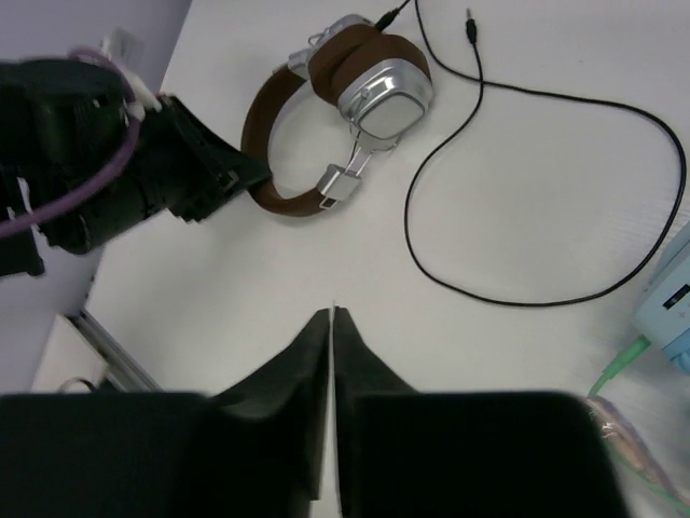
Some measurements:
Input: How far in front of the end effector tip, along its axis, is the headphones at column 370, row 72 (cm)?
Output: 21.7 centimetres along the approach axis.
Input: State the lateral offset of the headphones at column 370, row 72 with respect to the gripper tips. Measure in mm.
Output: For the headphones at column 370, row 72: 23 millimetres to the right.
